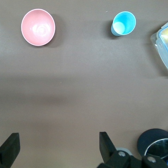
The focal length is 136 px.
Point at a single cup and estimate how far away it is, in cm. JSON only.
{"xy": [123, 23], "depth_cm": 52.2}
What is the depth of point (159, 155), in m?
0.561
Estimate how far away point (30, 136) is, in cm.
65.4
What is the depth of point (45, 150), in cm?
65.8
